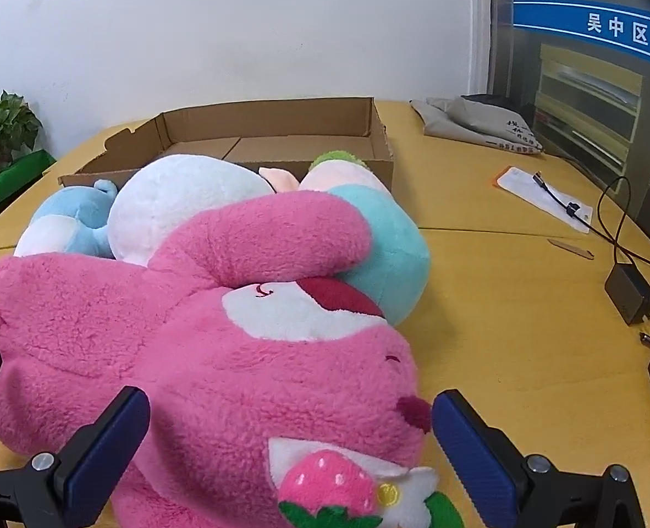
How far does the open cardboard box located at (264,128) lie from the point of view of this shot?
Answer:
25.4 inches
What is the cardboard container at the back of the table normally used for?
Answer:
Holding or shipping items
ok so the grey bag located at (479,124) and the blue plush located at (66,227), which one is further away from the camera in this shot
Answer:
The grey bag
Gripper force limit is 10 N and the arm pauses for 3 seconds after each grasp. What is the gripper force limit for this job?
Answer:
10 N
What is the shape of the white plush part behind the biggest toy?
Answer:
Rounded, like a ball
What's the straight distance from the open cardboard box located at (264,128) over to pixel (154,170)?
Answer:
17.6 inches
What's the depth to the big pink plush bear located at (199,348)?
Answer:
5.0 inches
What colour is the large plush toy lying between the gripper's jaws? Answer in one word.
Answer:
Pink
